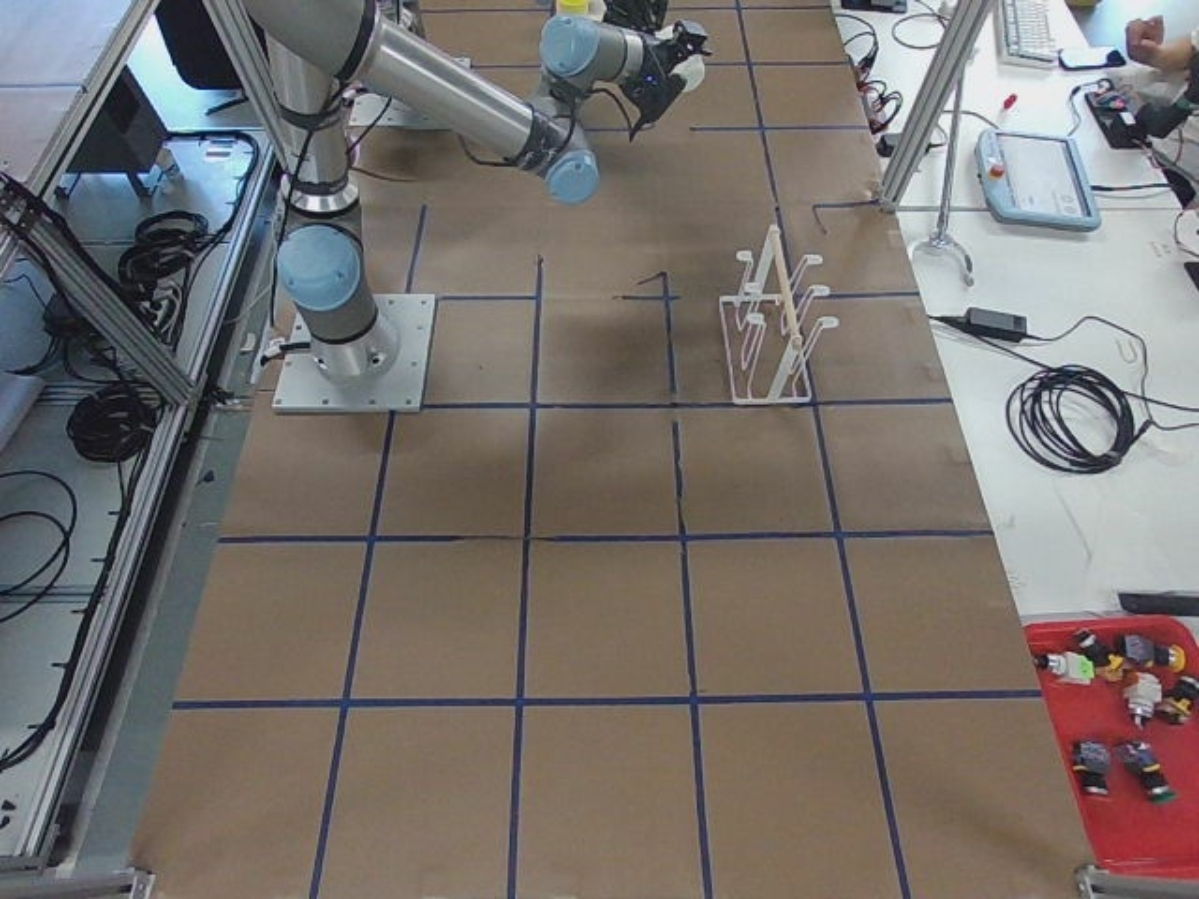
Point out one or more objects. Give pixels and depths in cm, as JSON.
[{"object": "white keyboard", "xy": [1025, 38], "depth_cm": 176.1}, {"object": "red parts tray", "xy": [1121, 693], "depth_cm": 100.2}, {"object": "aluminium frame post", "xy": [962, 38], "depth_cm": 109.9}, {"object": "coiled black cable", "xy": [1078, 420], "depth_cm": 123.8}, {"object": "black power adapter", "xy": [999, 324], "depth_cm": 133.8}, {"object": "white wire cup rack", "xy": [765, 368], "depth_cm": 120.2}]
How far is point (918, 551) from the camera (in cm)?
104.0
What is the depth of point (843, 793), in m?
0.89
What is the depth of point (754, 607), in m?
1.00
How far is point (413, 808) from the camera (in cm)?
88.3
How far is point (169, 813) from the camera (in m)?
0.88
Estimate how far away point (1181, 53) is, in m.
1.84
